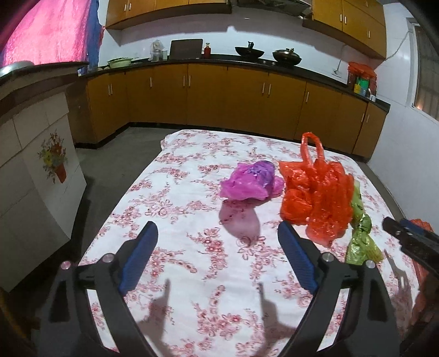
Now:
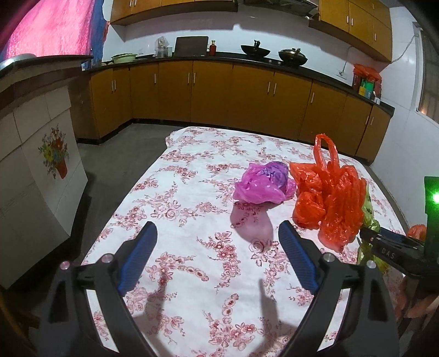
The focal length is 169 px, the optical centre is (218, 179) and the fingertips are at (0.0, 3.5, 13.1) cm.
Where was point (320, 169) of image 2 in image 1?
[306, 166]
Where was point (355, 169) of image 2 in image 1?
[342, 166]
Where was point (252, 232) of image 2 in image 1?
[239, 228]
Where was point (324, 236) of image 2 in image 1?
[311, 232]
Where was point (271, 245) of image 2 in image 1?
[258, 240]
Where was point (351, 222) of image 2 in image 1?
[339, 217]
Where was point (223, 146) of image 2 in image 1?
[215, 147]
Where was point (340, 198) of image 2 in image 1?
[326, 194]
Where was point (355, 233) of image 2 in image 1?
[344, 228]
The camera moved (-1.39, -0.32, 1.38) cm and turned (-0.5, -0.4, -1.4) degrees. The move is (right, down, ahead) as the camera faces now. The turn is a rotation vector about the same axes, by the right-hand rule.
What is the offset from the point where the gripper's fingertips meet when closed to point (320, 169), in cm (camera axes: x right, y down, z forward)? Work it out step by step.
Same point in image 1: (306, 166)
Lens distortion: too large to triangulate
Depth by eye ≈ 22.1 cm
Right of the camera ≈ 15.3 cm
Down from the camera ≈ -1.5 cm
Offset = (right, down, depth) - fingertips = (15.3, -1.5, 22.1) - (0.0, 3.5, 13.1) = (15.3, -5.0, 9.0) cm
Between the fingers? no
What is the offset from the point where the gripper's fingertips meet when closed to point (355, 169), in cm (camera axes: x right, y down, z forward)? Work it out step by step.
Same point in image 1: (342, 166)
Lens distortion: too large to triangulate
Depth by eye ≈ 18.1 cm
Right of the camera ≈ 19.4 cm
Down from the camera ≈ -1.4 cm
Offset = (right, down, depth) - fingertips = (19.4, -1.4, 18.1) - (0.0, 3.5, 13.1) = (19.4, -4.9, 5.0) cm
Between the fingers? no
